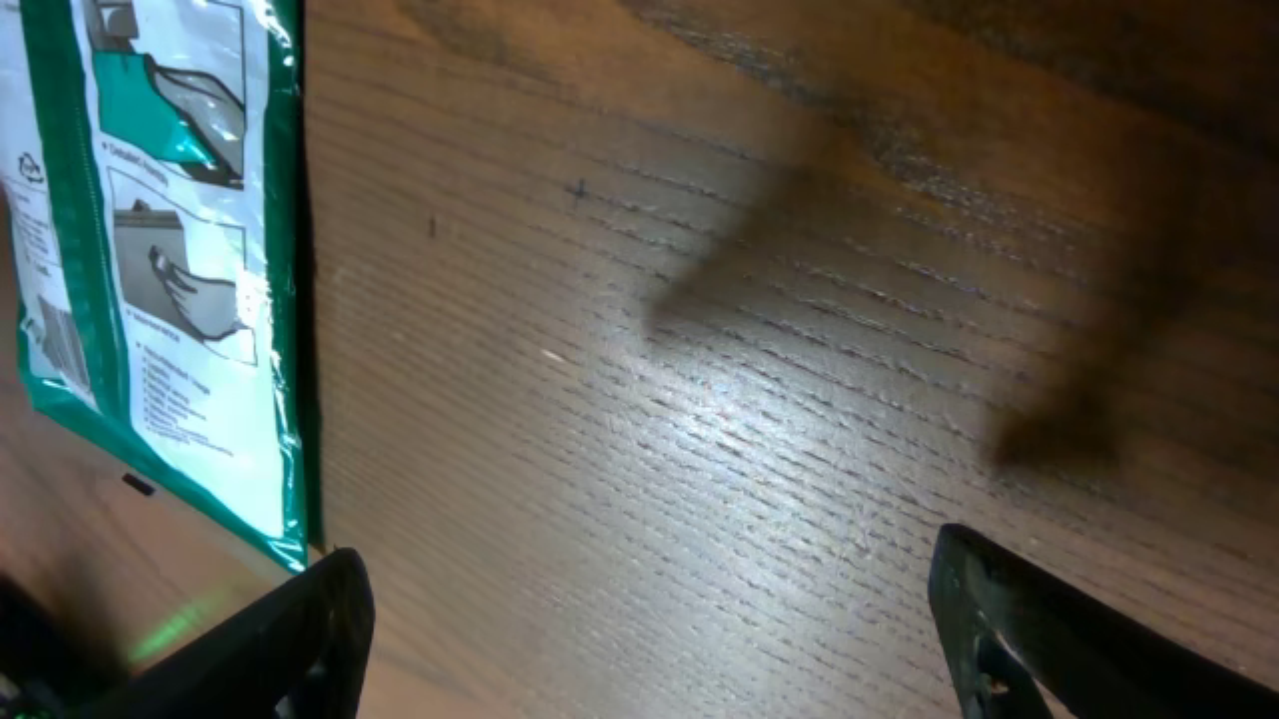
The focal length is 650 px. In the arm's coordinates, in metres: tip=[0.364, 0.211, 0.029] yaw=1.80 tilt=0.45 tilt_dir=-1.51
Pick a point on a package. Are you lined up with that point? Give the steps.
Package: pixel (148, 82)
Spot straight below the gripper: (721, 470)
Offset right in the picture ~ -0.130 m
Offset up in the picture ~ 0.073 m
Picture right, in the arm's axes = (cos(yaw), sin(yaw)) = (cos(1.80), sin(1.80)) = (-0.227, 0.974)
Picture up, in the arm's axes = (-sin(yaw), cos(yaw)) = (-0.974, -0.227)
Move = offset right * picture right + offset up * picture up = -0.130 * (-0.227, 0.974) + 0.073 * (-0.974, -0.227) = (-0.042, -0.143) m
New position = tip + move = (0.364, 0.211) + (-0.042, -0.143) = (0.322, 0.068) m
Distance to move = sqrt((-0.042)**2 + (-0.143)**2) = 0.149 m
Lined up (within 0.02 m)? 0.149 >= 0.02, so no
